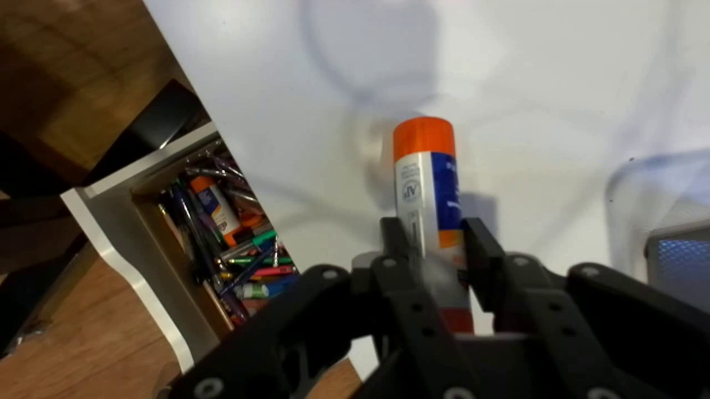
> Which one is farther, camera-wise: the spot seen at (410,190) or the surface at (488,263)?
the spot seen at (410,190)
> Please tell me the depth of the surface at (517,63) as seen from the camera. Roughly is fine.
21 centimetres
> is the surface at (253,332) nearer to camera compared to the surface at (669,57)
yes
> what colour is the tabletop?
white
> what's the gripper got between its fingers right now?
a glue stick
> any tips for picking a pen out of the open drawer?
go in slowly from above and pinch just one pen, since they're all jumbled together.
